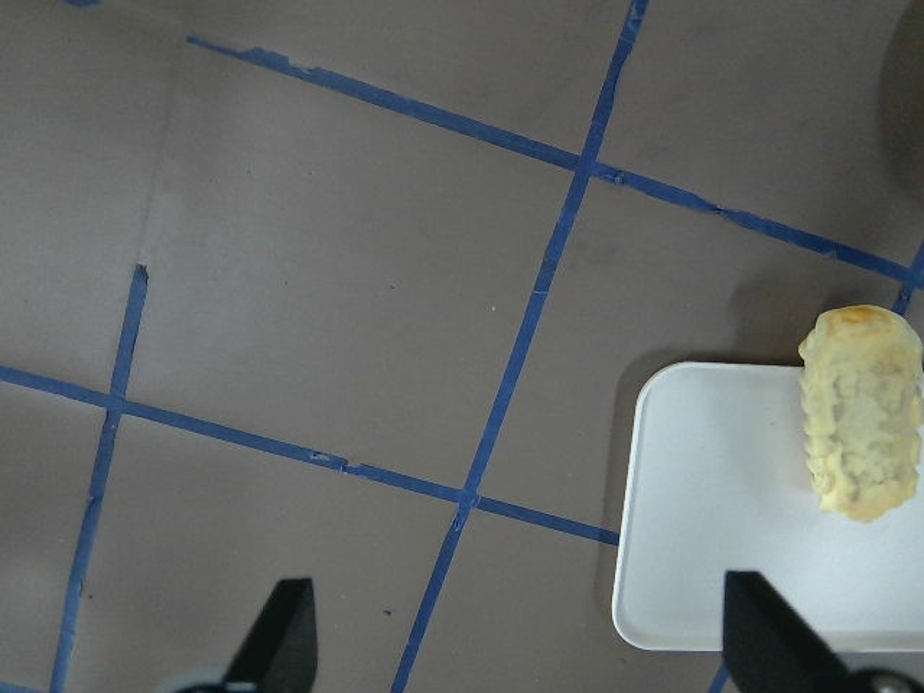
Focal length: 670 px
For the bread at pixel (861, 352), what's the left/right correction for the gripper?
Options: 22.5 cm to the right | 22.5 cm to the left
22.5 cm to the right
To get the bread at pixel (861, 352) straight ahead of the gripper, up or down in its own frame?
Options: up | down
up
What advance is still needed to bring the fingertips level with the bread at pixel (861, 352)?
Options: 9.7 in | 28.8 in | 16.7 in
9.7 in
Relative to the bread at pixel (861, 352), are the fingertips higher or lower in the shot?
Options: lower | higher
lower
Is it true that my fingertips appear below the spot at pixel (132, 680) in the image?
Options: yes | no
no
